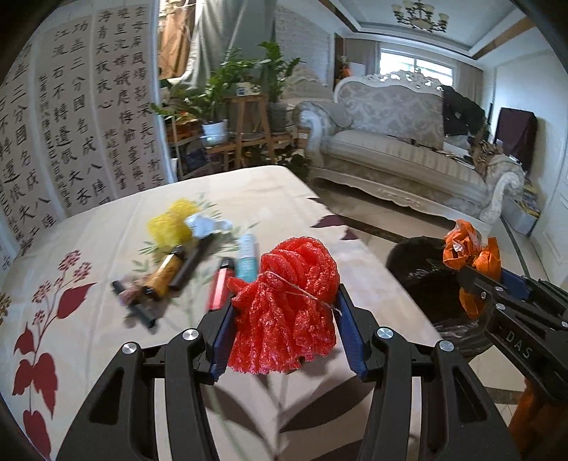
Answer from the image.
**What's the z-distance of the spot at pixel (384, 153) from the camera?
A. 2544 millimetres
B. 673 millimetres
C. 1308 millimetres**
C

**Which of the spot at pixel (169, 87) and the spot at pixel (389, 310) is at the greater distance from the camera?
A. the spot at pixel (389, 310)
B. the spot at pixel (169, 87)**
B

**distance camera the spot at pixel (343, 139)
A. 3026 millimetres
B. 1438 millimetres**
B

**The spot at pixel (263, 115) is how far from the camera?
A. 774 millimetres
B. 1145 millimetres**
B

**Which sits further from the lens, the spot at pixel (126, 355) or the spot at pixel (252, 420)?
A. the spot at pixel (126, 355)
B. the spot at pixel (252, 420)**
B

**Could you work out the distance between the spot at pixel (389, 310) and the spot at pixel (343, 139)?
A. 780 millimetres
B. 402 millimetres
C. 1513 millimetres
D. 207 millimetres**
C

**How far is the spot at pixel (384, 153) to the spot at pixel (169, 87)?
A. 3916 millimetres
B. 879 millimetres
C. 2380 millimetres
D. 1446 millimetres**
D

